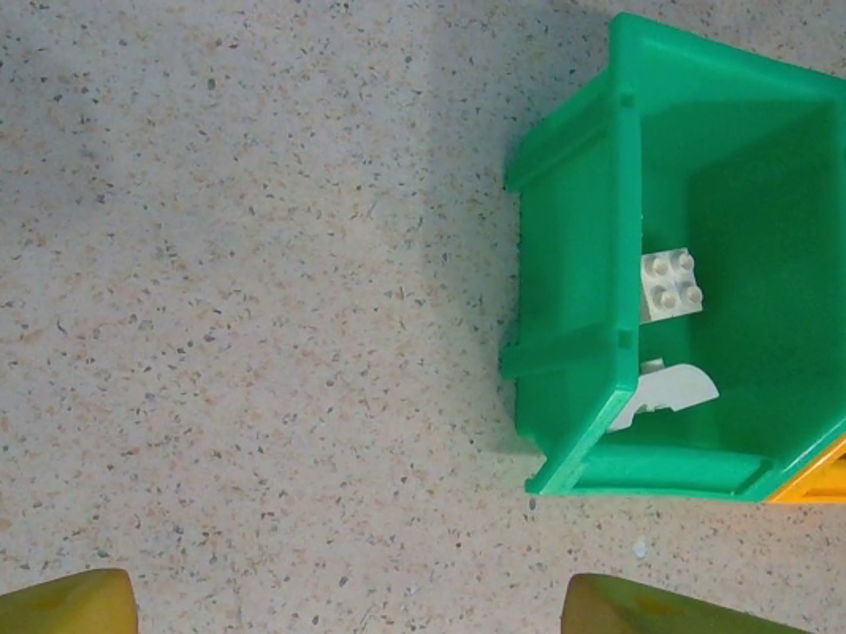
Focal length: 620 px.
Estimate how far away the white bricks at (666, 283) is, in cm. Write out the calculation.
True size ≈ 3.1 cm
Endpoints: (661, 253), (673, 317)
Size in pixels = sqrt((673 - 661)^2 + (317 - 253)^2) = 65 px
Depth = focal length * true size / size in pixels = 620 * 3.1 / 65 = 29.6 cm
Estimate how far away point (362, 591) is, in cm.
25.6
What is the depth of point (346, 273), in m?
0.27
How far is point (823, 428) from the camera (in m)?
0.25
